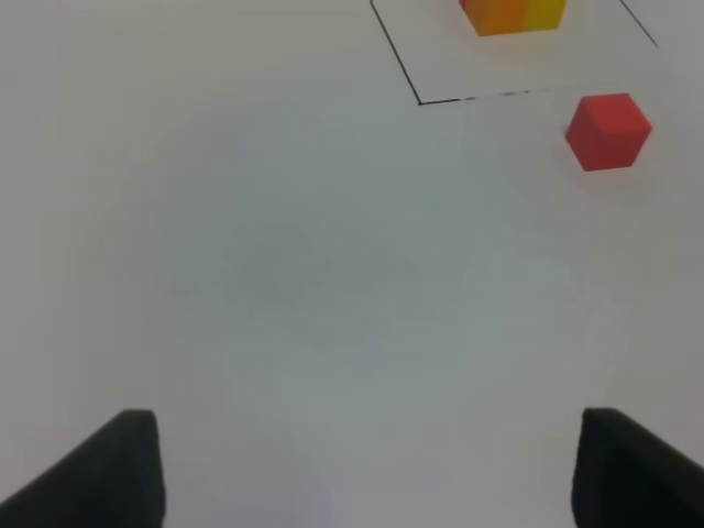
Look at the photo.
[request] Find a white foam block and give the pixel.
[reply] Not in the image.
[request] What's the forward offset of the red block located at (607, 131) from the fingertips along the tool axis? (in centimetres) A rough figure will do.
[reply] 38
